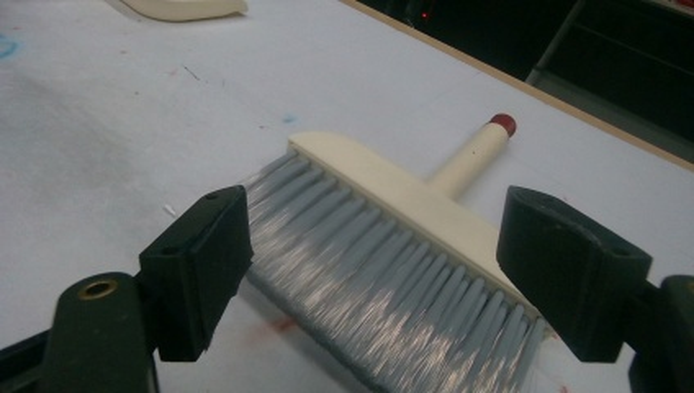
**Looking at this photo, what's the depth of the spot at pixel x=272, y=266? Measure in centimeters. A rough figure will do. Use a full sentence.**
The camera sees the spot at pixel x=272, y=266 at a depth of 15 cm.

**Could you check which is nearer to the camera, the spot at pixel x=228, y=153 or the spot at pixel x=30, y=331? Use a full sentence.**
Between the spot at pixel x=228, y=153 and the spot at pixel x=30, y=331, the one that comes first in depth is the spot at pixel x=30, y=331.

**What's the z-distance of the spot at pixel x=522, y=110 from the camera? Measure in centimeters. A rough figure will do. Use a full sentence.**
The spot at pixel x=522, y=110 lies at roughly 36 cm from the camera.

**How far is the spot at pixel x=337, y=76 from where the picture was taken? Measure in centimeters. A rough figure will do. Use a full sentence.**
Relative to the camera, the spot at pixel x=337, y=76 sits at a depth of 32 cm.

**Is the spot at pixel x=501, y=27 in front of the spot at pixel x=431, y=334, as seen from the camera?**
No

